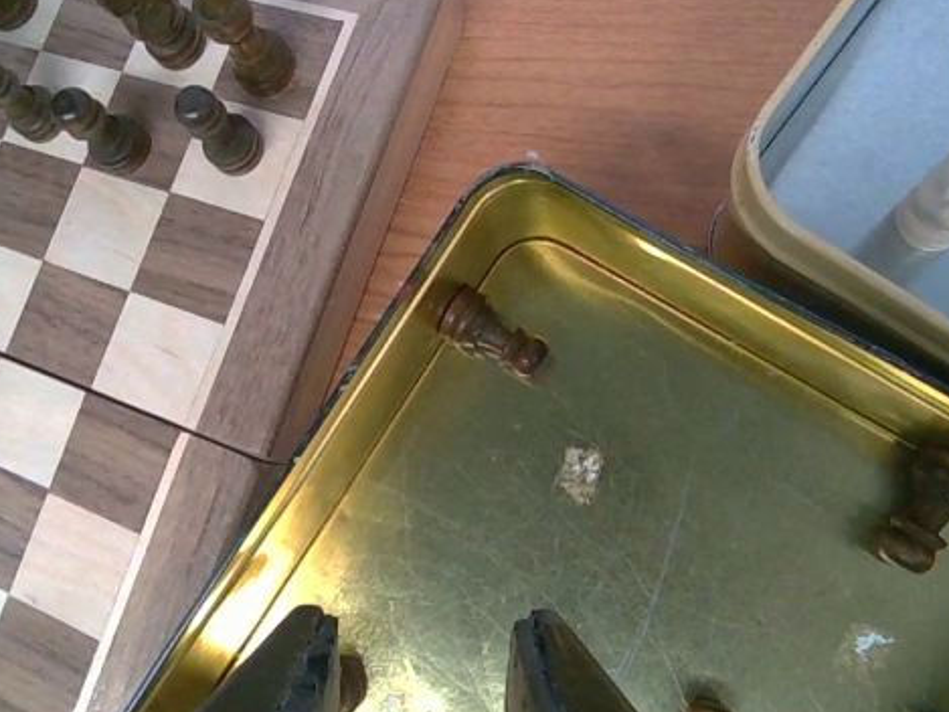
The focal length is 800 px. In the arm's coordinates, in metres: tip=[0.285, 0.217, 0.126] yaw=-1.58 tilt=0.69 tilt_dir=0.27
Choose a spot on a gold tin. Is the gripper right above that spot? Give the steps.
Gold tin: pixel (751, 435)
Going straight down, the gripper lands at: (532, 574)
Gap right in the picture ≈ 0.056 m
Gap up in the picture ≈ 0.034 m
Picture right, in the arm's axes = (cos(yaw), sin(yaw)) = (cos(-1.58), sin(-1.58)) = (-0.009, -1.000)
Picture up, in the arm's axes = (-sin(yaw), cos(yaw)) = (1.000, -0.009)
Move = gap right × picture right + gap up × picture up = 0.056 × (-0.009, -1.000) + 0.034 × (1.000, -0.009) = (0.033, -0.056) m
New position = tip + move = (0.285, 0.217) + (0.033, -0.056) = (0.318, 0.161) m
Distance to move = √(0.033² + (-0.056)²) = 0.065 m
Lined up (within 0.02 m)? 0.065 ≥ 0.02, so no
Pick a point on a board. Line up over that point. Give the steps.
Board: pixel (41, 354)
Going straight down, the gripper lands at: (532, 574)
Gap right in the picture ≈ -0.132 m
Gap up in the picture ≈ 0.060 m
Picture right, in the arm's axes = (cos(yaw), sin(yaw)) = (cos(-1.58), sin(-1.58)) = (-0.009, -1.000)
Picture up, in the arm's axes = (-sin(yaw), cos(yaw)) = (1.000, -0.009)
Move = gap right × picture right + gap up × picture up = -0.132 × (-0.009, -1.000) + 0.060 × (1.000, -0.009) = (0.061, 0.131) m
New position = tip + move = (0.285, 0.217) + (0.061, 0.131) = (0.346, 0.348) m
Distance to move = √(0.061² + 0.131²) = 0.145 m
Lined up before moving (within 0.02 m)? 0.145 ≥ 0.02, so no
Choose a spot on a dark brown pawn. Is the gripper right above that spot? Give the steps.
Dark brown pawn: pixel (229, 138)
Going straight down, the gripper lands at: (532, 574)
Gap right in the picture ≈ -0.070 m
Gap up in the picture ≈ 0.111 m
Picture right, in the arm's axes = (cos(yaw), sin(yaw)) = (cos(-1.58), sin(-1.58)) = (-0.009, -1.000)
Picture up, in the arm's axes = (-sin(yaw), cos(yaw)) = (1.000, -0.009)
Move = gap right × picture right + gap up × picture up = -0.070 × (-0.009, -1.000) + 0.111 × (1.000, -0.009) = (0.112, 0.069) m
New position = tip + move = (0.285, 0.217) + (0.112, 0.069) = (0.397, 0.286) m
Distance to move = √(0.112² + 0.069²) = 0.132 m
Lined up (within 0.02 m)? 0.132 ≥ 0.02, so no
